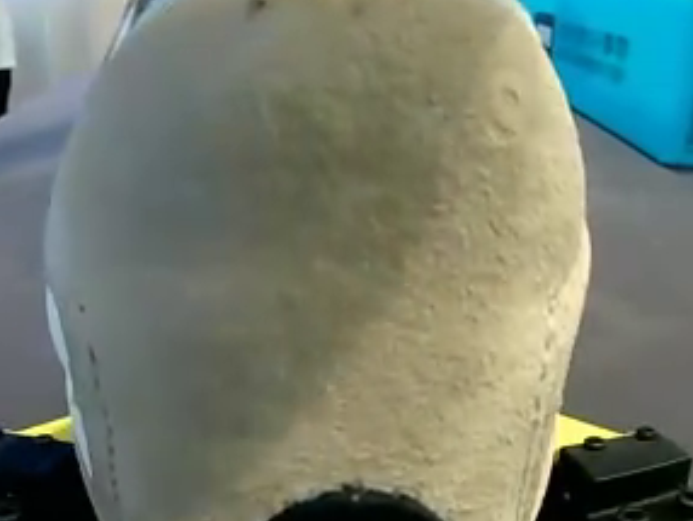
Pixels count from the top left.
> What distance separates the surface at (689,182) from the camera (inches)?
Roughly 12.7 inches.
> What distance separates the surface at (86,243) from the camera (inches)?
Roughly 2.1 inches.
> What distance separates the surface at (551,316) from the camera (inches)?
Roughly 2.3 inches.
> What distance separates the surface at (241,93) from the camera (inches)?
Roughly 1.9 inches.
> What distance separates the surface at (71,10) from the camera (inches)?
Roughly 62.3 inches.
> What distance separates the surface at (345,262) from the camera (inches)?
Roughly 2.0 inches.
